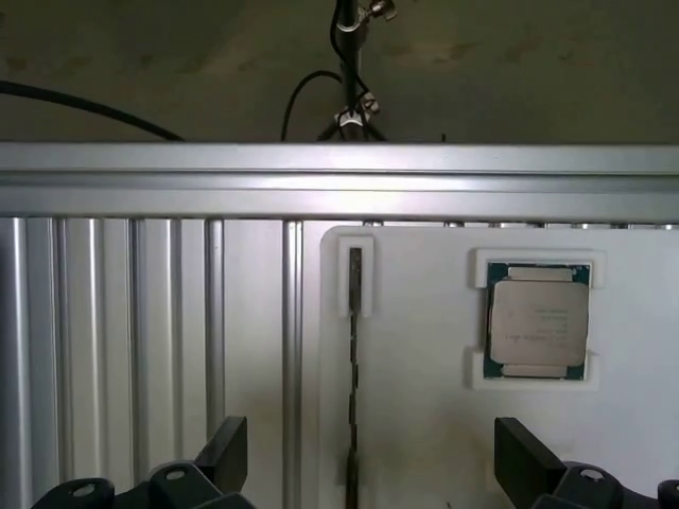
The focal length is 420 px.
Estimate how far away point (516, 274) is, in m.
0.186
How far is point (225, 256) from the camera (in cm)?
21.0
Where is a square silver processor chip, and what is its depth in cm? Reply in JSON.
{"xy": [538, 317], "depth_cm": 18.5}
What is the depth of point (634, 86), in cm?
103.0
